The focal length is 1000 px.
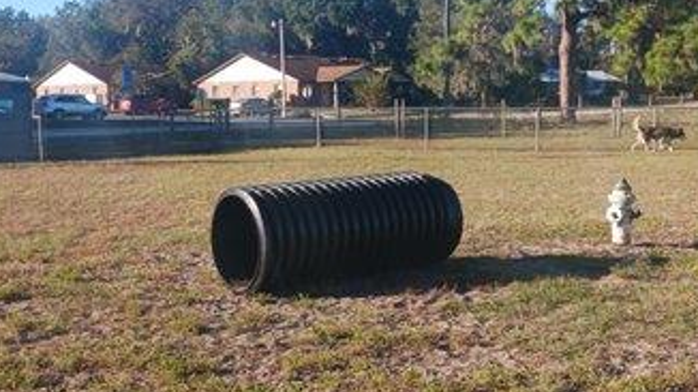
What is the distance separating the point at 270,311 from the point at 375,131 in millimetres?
27185

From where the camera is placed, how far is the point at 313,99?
2827 inches

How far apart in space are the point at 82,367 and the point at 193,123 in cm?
3164

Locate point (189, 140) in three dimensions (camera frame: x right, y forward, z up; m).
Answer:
(-4.66, 29.64, 1.64)

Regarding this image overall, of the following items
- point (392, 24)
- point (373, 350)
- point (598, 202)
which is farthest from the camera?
point (392, 24)

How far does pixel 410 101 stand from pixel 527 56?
7962 millimetres

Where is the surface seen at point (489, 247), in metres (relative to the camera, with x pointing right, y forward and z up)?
(1.37, 9.70, -0.50)

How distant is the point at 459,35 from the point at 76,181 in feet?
78.6

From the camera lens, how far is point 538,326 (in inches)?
255

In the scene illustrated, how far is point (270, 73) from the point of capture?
73116 millimetres

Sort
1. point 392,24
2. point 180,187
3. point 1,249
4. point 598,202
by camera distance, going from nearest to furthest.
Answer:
point 1,249 → point 598,202 → point 180,187 → point 392,24

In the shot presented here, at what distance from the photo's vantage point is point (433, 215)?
8.27 meters

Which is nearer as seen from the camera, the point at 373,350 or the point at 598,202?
the point at 373,350

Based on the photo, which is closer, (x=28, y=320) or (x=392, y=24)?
(x=28, y=320)

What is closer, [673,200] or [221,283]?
[221,283]

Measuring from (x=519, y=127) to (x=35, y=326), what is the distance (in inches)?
1233

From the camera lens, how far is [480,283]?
794cm

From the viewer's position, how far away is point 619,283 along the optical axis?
7.80 m

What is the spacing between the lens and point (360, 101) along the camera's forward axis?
62.5 meters

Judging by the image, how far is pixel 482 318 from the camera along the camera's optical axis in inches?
268

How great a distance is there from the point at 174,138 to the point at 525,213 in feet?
63.9

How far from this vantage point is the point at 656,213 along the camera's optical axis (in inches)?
471

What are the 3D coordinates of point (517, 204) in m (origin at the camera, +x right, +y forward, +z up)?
(2.22, 13.06, -0.11)
